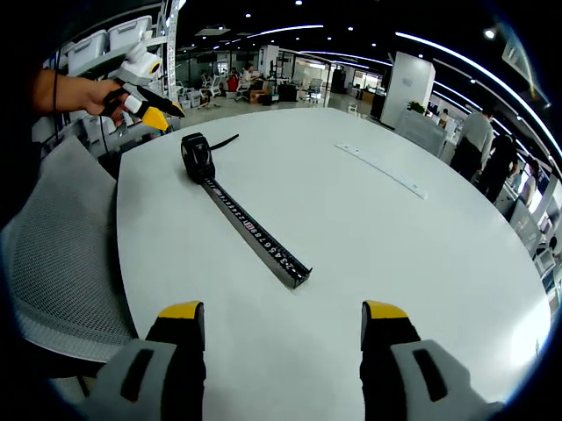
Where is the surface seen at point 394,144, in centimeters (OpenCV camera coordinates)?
(48.8, -32.5, 67.4)

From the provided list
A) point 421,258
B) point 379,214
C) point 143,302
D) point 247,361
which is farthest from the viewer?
point 379,214

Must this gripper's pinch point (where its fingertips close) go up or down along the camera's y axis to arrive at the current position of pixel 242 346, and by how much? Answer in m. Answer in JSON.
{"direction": "down", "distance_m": 0.067}

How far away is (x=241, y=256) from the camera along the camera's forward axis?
0.23m

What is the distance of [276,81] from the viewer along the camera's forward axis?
3.97 meters

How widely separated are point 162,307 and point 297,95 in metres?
5.71

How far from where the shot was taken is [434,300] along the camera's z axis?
0.19 meters

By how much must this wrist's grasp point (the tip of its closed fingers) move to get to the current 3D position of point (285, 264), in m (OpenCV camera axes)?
(-0.003, -0.008, 0.079)

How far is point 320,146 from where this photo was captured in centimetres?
50.2

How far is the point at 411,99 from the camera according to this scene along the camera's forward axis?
340.2 centimetres

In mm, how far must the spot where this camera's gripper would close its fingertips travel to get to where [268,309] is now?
72

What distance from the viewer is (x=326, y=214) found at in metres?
0.30

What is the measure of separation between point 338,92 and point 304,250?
6734mm

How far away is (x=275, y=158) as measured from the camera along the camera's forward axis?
420mm

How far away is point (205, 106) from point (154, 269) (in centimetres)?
485.1

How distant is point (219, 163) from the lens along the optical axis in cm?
38.6

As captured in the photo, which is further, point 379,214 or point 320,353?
point 379,214

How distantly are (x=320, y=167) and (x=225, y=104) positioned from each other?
4653 millimetres

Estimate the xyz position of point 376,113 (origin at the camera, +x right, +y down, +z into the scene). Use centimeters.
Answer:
(272.1, -309.5, 441.5)

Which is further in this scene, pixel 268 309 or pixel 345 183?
pixel 345 183

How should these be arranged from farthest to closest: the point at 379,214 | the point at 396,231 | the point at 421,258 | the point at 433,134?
the point at 433,134 → the point at 379,214 → the point at 396,231 → the point at 421,258

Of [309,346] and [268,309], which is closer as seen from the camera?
[309,346]

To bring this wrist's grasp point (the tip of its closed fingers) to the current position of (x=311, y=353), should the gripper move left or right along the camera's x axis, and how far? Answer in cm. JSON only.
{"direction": "right", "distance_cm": 2.3}

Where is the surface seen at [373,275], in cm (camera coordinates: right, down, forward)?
(11.9, 7.9, 22.1)

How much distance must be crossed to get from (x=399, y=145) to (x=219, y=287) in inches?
34.59

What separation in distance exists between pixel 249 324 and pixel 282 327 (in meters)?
0.03

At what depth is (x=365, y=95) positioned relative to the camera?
4.66 meters
